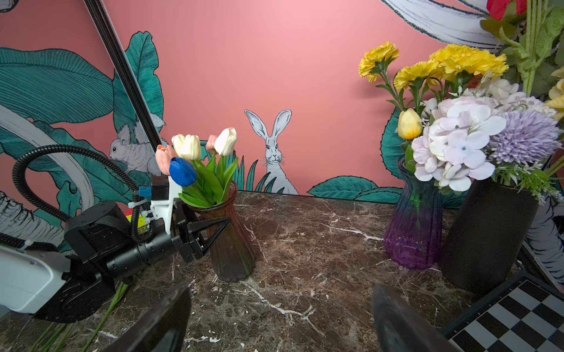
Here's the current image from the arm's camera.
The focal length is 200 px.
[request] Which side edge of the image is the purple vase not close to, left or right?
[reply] left
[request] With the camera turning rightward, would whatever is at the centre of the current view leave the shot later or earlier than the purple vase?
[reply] earlier
